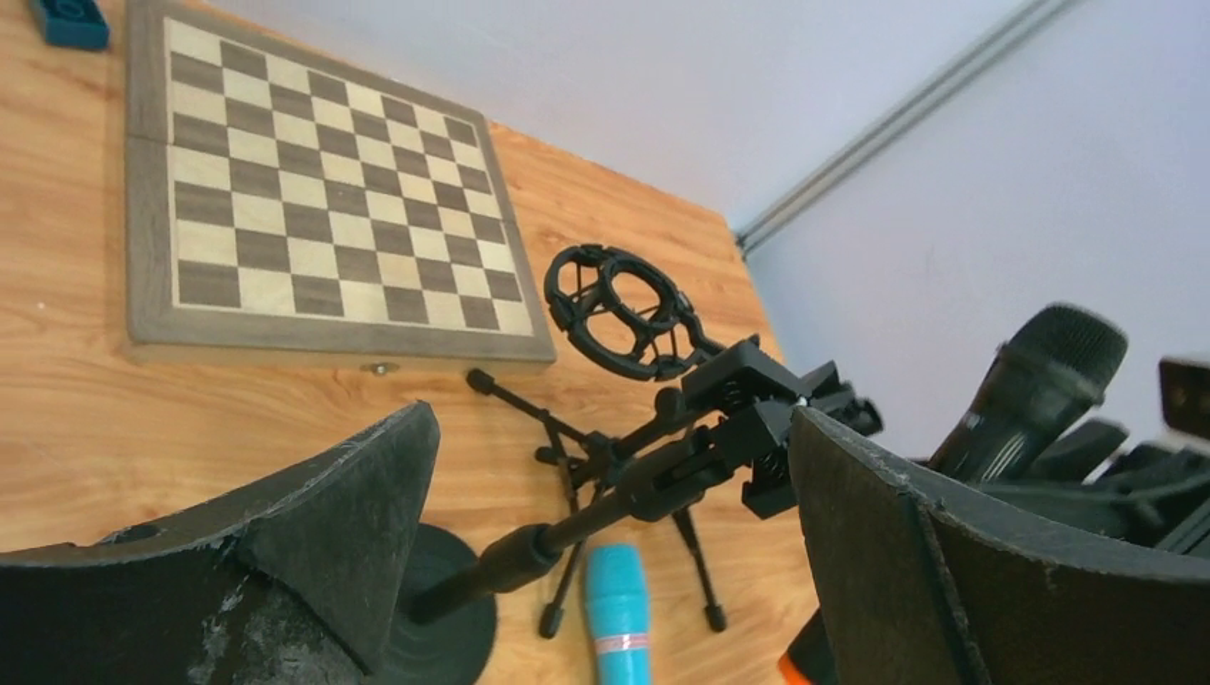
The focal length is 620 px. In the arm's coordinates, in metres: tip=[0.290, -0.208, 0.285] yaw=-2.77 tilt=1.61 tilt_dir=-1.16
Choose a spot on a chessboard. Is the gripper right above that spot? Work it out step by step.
Chessboard: at (326, 231)
Spot straight below the gripper: (282, 668)
Offset right in the picture ≈ -0.074 m, after correcting for the viewing angle (in raw pixels, the point is right of the landing spot)
Offset up in the picture ≈ 0.263 m
Picture right, in the arm's axes = (cos(yaw), sin(yaw)) = (cos(-2.77), sin(-2.77)) = (-0.932, -0.363)
Picture up, in the arm's axes = (-sin(yaw), cos(yaw)) = (0.363, -0.932)
Move = offset right · picture right + offset up · picture up = -0.074 · (-0.932, -0.363) + 0.263 · (0.363, -0.932) = (0.164, -0.218) m
Target = tip + move = (0.290, -0.208) + (0.164, -0.218) = (0.454, -0.426) m
Length of the move = √(0.164² + (-0.218)²) = 0.273 m
Lined up (within 0.02 m)? 0.273 ≥ 0.02, so no
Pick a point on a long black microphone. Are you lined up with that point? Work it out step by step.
Long black microphone: at (1056, 364)
Spot straight below the gripper: (282, 668)
Offset right in the picture ≈ 0.225 m
Offset up in the picture ≈ 0.102 m
Picture right, in the arm's axes = (cos(yaw), sin(yaw)) = (cos(-2.77), sin(-2.77)) = (-0.932, -0.363)
Picture up, in the arm's axes = (-sin(yaw), cos(yaw)) = (0.363, -0.932)
Move = offset right · picture right + offset up · picture up = 0.225 · (-0.932, -0.363) + 0.102 · (0.363, -0.932) = (-0.173, -0.177) m
Target = tip + move = (0.290, -0.208) + (-0.173, -0.177) = (0.117, -0.385) m
Length of the move = √((-0.173)² + (-0.177)²) = 0.248 m
Lined up (within 0.02 m)? 0.248 ≥ 0.02, so no
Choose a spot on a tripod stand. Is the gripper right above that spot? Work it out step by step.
Tripod stand: at (611, 453)
Spot straight below the gripper: (282, 668)
Offset right in the picture ≈ 0.151 m
Offset up in the picture ≈ 0.150 m
Picture right, in the arm's axes = (cos(yaw), sin(yaw)) = (cos(-2.77), sin(-2.77)) = (-0.932, -0.363)
Picture up, in the arm's axes = (-sin(yaw), cos(yaw)) = (0.363, -0.932)
Move = offset right · picture right + offset up · picture up = 0.151 · (-0.932, -0.363) + 0.150 · (0.363, -0.932) = (-0.086, -0.195) m
Target = tip + move = (0.290, -0.208) + (-0.086, -0.195) = (0.204, -0.403) m
Length of the move = √((-0.086)² + (-0.195)²) = 0.213 m
Lined up (within 0.02 m)? 0.213 ≥ 0.02, so no
